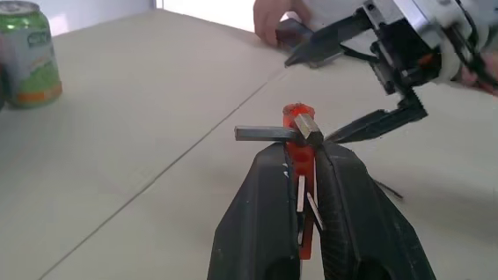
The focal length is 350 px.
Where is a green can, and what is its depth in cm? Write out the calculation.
Position in the image: (18, 28)
Opposite edges: (10, 1), (32, 107)
Apparent span = sqrt((32 - 10)^2 + (107 - 1)^2) = 108 px
Actual span: about 12.5 cm
Depth = focal length * actual span / apparent span = 350 * 12.5 / 108 = 40.5 cm
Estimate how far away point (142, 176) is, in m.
0.34
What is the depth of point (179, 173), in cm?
34.5
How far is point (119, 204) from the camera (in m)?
0.31
